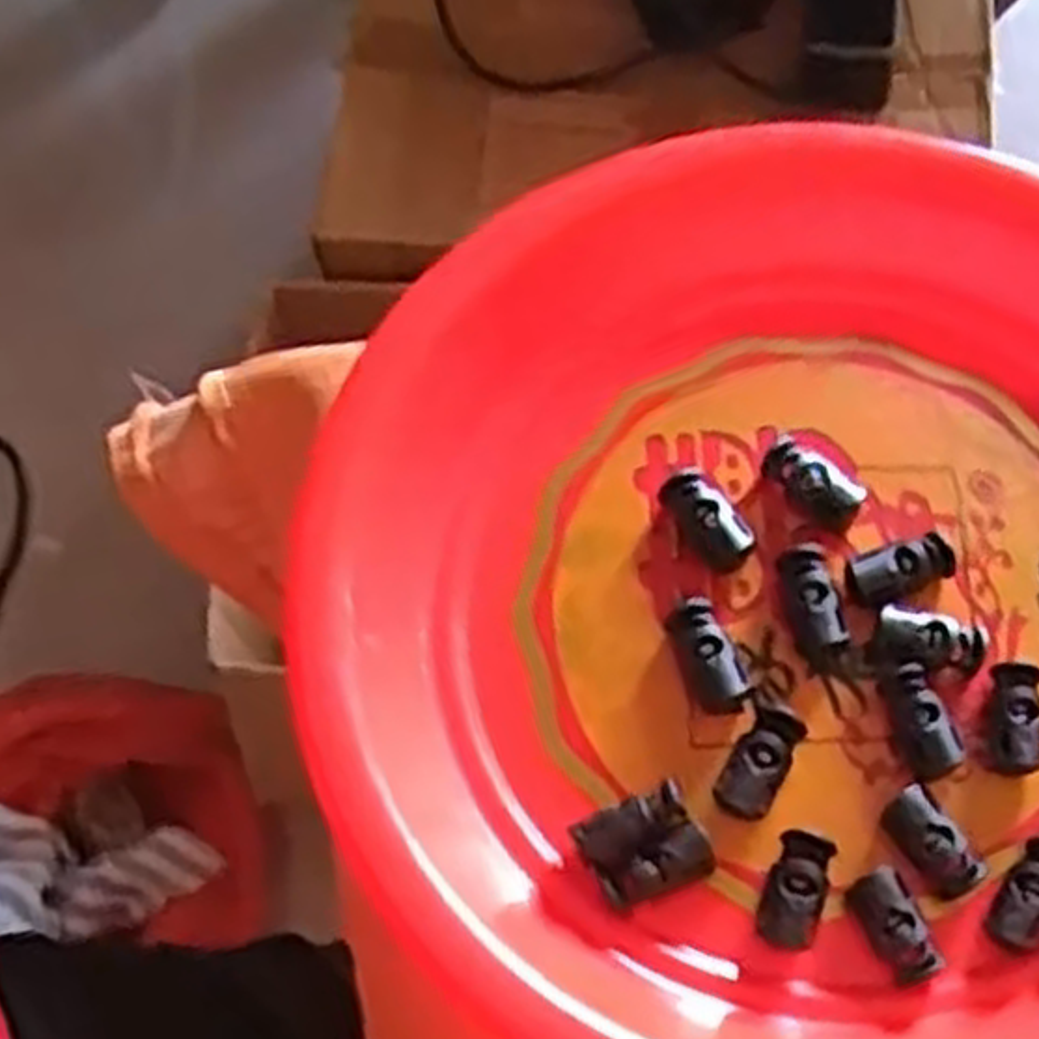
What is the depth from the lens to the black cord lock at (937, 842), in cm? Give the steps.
Edge pixels: (894, 797), (970, 891)
Physical size across the line of sight ≈ 2.9 cm
Size in pixels = √((970 − 894)² + (891 − 797)²) = 121 px
Focal length ≈ 1450 px
Depth = focal length × physical size ÷ size in pixels = 1450 × 2.9 ÷ 121 = 34.8 cm
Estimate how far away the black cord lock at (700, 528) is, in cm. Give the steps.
Edge pixels: (667, 478), (743, 564)
Physical size across the line of sight ≈ 2.9 cm
Size in pixels = √((743 − 667)² + (564 − 478)²) = 115 px
Depth = focal length × physical size ÷ size in pixels = 1450 × 2.9 ÷ 115 = 36.6 cm
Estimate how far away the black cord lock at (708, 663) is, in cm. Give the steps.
Edge pixels: (687, 598), (730, 714)
Physical size across the line of sight ≈ 3.0 cm
Size in pixels = √((730 − 687)² + (714 − 598)²) = 124 px
Depth = focal length × physical size ÷ size in pixels = 1450 × 3.0 ÷ 124 = 35.1 cm
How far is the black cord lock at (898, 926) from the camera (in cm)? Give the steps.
Edge pixels: (863, 874), (925, 981)
Physical size across the line of sight ≈ 2.9 cm
Size in pixels = √((925 − 863)² + (981 − 874)²) = 124 px
Depth = focal length × physical size ÷ size in pixels = 1450 × 2.9 ÷ 124 = 33.9 cm
